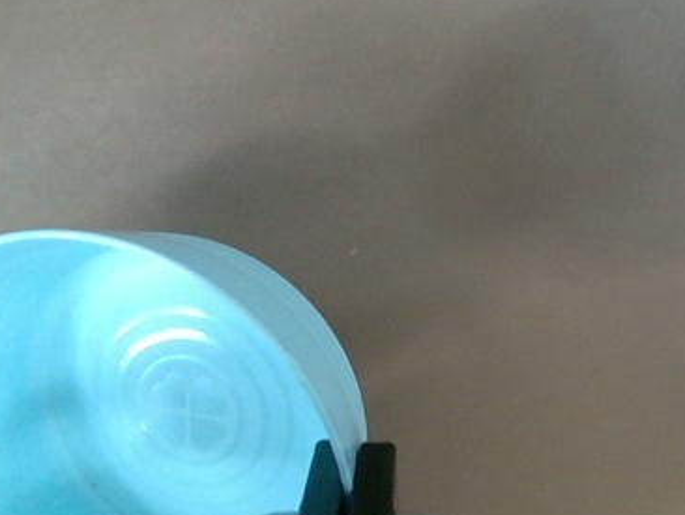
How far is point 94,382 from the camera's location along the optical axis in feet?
0.672

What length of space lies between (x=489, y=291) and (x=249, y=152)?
0.407 feet

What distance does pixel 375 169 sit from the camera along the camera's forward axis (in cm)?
31.5

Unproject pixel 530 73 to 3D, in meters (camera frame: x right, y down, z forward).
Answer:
(0.076, -0.074, 0.285)

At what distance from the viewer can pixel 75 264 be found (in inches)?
7.52

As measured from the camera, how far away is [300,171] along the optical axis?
324 mm

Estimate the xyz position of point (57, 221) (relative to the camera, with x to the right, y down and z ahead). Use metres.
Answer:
(-0.138, -0.018, 0.364)

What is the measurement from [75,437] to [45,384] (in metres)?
0.017

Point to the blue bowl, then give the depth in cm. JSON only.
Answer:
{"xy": [81, 420], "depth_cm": 20.7}

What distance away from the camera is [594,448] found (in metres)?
0.341

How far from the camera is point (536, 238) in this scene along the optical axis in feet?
1.018

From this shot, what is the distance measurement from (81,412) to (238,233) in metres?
0.149

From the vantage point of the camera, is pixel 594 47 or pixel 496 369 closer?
pixel 594 47

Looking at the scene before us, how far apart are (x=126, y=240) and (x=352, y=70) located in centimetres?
17.0

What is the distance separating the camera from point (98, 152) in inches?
13.56

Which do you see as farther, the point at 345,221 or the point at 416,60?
the point at 345,221

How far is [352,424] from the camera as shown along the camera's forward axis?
162 millimetres

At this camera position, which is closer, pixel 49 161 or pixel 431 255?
pixel 431 255
